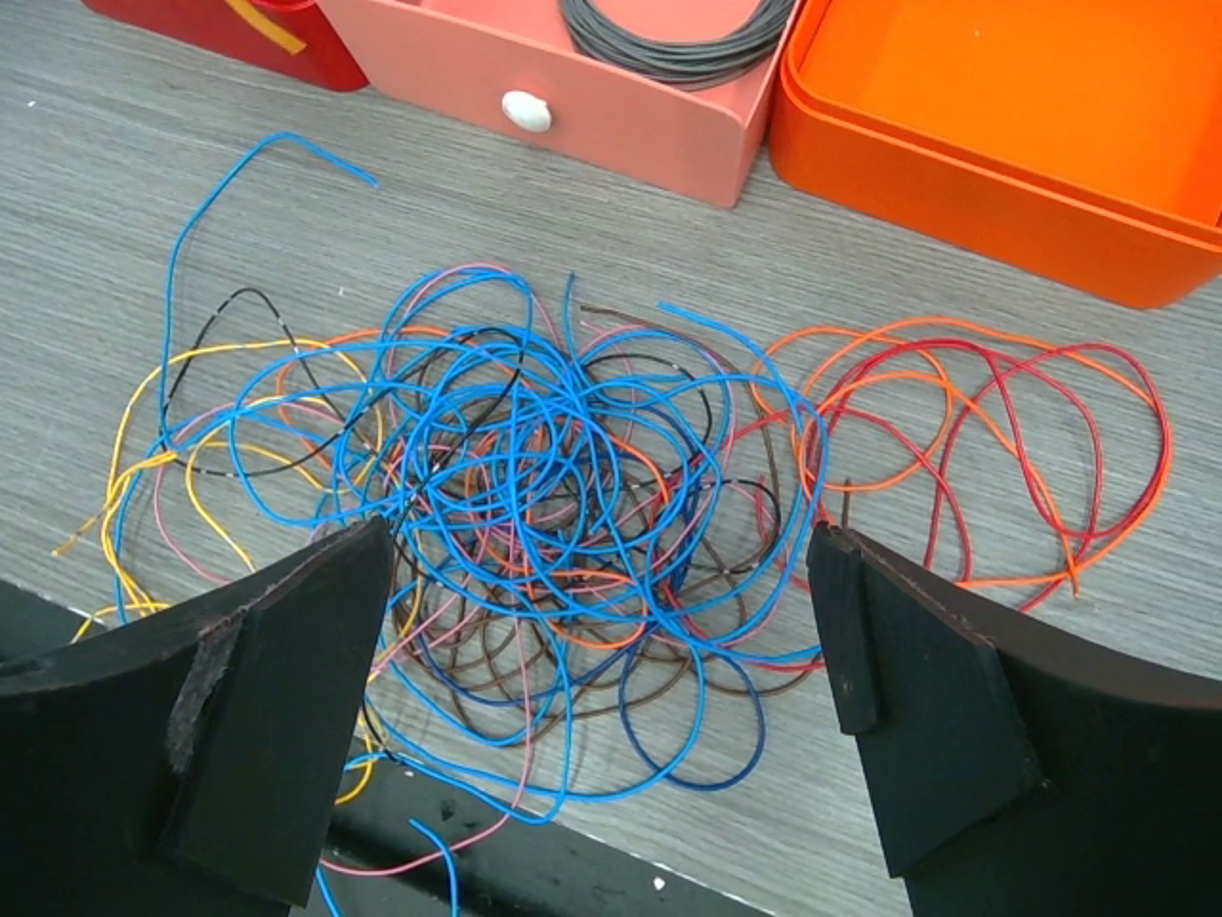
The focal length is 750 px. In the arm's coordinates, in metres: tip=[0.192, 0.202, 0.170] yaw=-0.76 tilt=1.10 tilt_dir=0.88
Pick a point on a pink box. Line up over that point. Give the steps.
Pink box: pixel (443, 56)
Going straight down, the gripper lands at: (656, 583)
Gap right in the image ~ -0.082 m
Gap up in the image ~ 0.209 m
Image right, in the arm's axes = (cos(yaw), sin(yaw)) = (cos(-0.76), sin(-0.76)) = (0.725, -0.689)
Image up, in the arm's axes = (-sin(yaw), cos(yaw)) = (0.689, 0.725)
Move = gap right * image right + gap up * image up = -0.082 * (0.725, -0.689) + 0.209 * (0.689, 0.725) = (0.085, 0.208) m
Target = tip + move = (0.192, 0.202) + (0.085, 0.208) = (0.277, 0.410) m
Distance to move = sqrt(0.085**2 + 0.208**2) = 0.225 m
Lined up already (within 0.02 m)? 0.225 >= 0.02, so no
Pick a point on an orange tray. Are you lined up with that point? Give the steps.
Orange tray: pixel (1041, 134)
Going straight down, the gripper lands at: (656, 583)
Gap right in the image ~ 0.165 m
Gap up in the image ~ 0.189 m
Image right, in the arm's axes = (cos(yaw), sin(yaw)) = (cos(-0.76), sin(-0.76)) = (0.725, -0.689)
Image up, in the arm's axes = (-sin(yaw), cos(yaw)) = (0.689, 0.725)
Move = gap right * image right + gap up * image up = 0.165 * (0.725, -0.689) + 0.189 * (0.689, 0.725) = (0.250, 0.023) m
Target = tip + move = (0.192, 0.202) + (0.250, 0.023) = (0.442, 0.225) m
Distance to move = sqrt(0.250**2 + 0.023**2) = 0.251 m
Lined up (within 0.02 m)? 0.251 >= 0.02, so no
